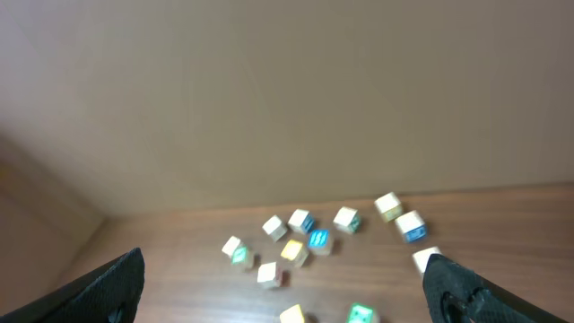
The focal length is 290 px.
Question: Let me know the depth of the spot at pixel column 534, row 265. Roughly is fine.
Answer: 37 cm

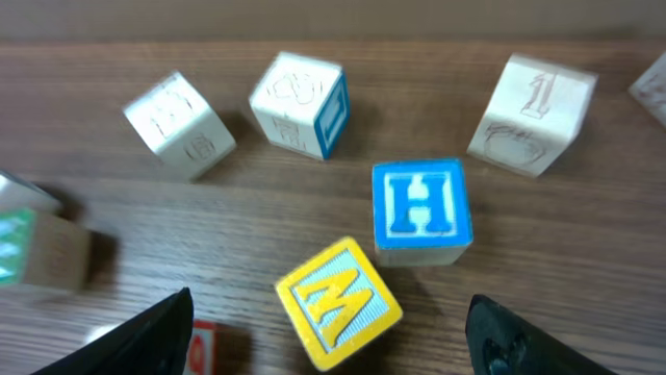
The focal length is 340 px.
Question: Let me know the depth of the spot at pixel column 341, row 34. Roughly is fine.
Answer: 20 cm

